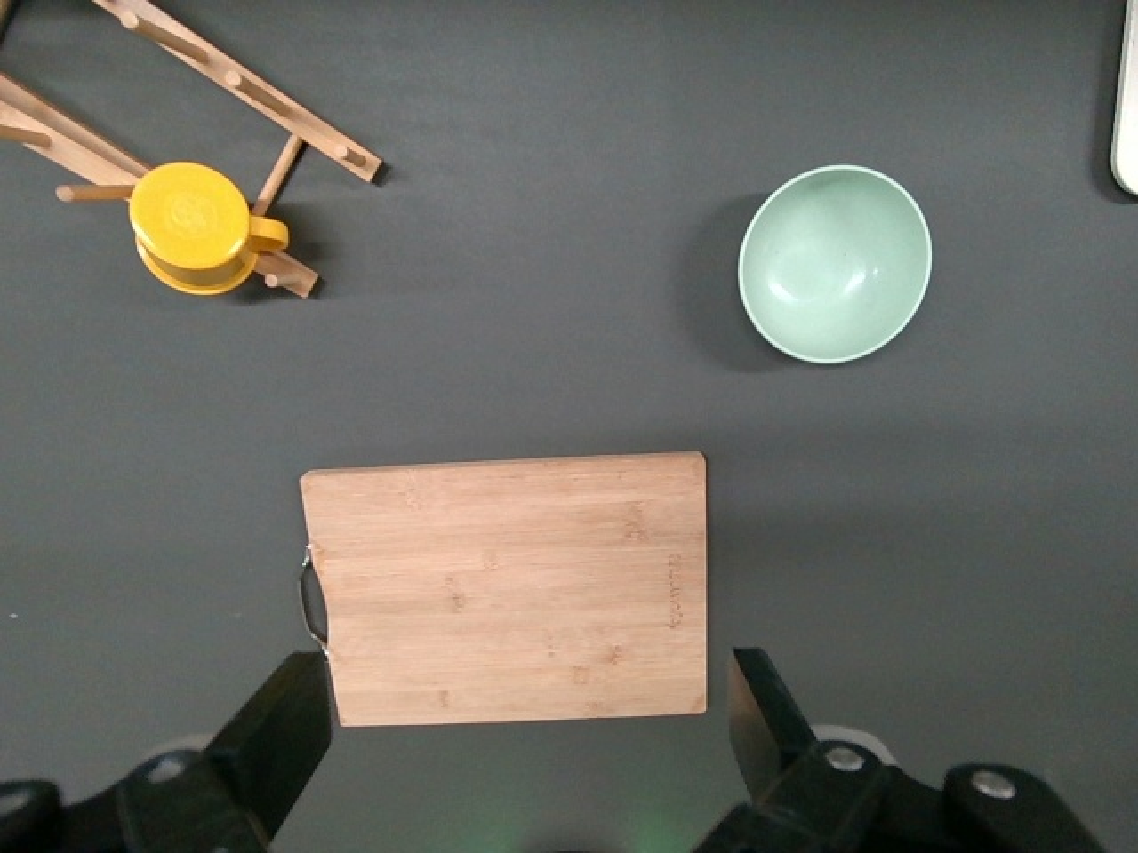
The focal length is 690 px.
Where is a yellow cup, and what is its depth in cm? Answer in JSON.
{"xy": [200, 239], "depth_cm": 42.8}
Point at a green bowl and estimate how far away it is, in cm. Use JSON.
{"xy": [836, 256], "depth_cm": 51.4}
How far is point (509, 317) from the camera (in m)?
0.542
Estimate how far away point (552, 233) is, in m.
0.527
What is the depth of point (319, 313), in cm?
54.3
